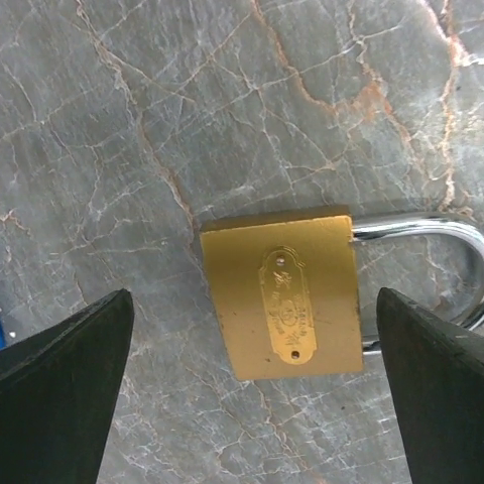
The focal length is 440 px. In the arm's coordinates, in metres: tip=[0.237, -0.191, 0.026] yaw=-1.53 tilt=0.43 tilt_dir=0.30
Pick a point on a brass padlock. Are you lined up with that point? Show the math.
Brass padlock: pixel (279, 261)
Spot straight below the gripper: (253, 296)
Offset right in the picture ≈ 0.009 m
Offset up in the picture ≈ 0.014 m
Picture right, in the arm's axes = (cos(yaw), sin(yaw)) = (cos(-1.53), sin(-1.53)) = (0.041, -0.999)
Picture up, in the arm's axes = (-sin(yaw), cos(yaw)) = (0.999, 0.041)
Move = offset right * picture right + offset up * picture up = 0.009 * (0.041, -0.999) + 0.014 * (0.999, 0.041) = (0.014, -0.008) m
New position = tip + move = (0.237, -0.191) + (0.014, -0.008) = (0.251, -0.199) m
Length of the move = sqrt(0.014^2 + (-0.008)^2) = 0.016 m
Lined up (within 0.02 m)? 0.016 < 0.02, so yes
